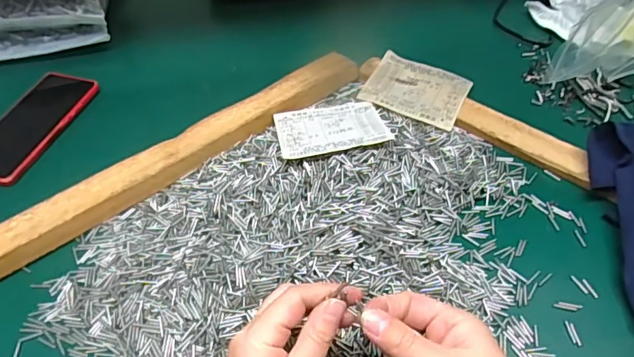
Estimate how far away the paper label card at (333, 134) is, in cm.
49.7
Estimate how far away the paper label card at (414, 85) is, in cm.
54.8
